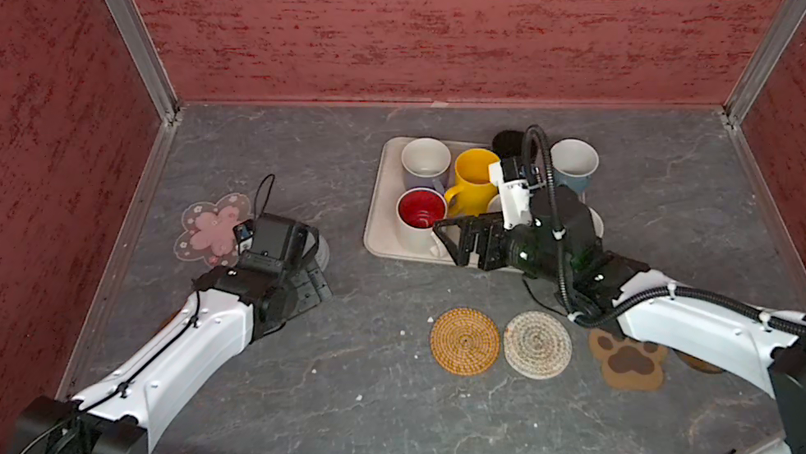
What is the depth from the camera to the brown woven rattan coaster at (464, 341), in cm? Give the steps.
Real size ~ 10.2 cm
Edge pixels: (440, 317), (489, 365)
Size in pixels = sqrt((489 - 440)**2 + (365 - 317)**2) = 69 px
Focal length ~ 600 px
Depth = focal length * real size / size in pixels = 600 * 10.2 / 69 = 88.7 cm
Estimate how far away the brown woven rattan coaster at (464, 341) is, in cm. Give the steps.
Real size ~ 10.6 cm
Edge pixels: (440, 365), (489, 317)
Size in pixels = sqrt((489 - 440)**2 + (365 - 317)**2) = 69 px
Depth = focal length * real size / size in pixels = 600 * 10.6 / 69 = 92.2 cm
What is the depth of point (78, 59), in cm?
96.6
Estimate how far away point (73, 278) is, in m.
0.960
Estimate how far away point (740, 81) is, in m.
1.206
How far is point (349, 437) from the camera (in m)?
0.834
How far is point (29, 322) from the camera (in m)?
0.853
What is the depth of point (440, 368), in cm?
89.2
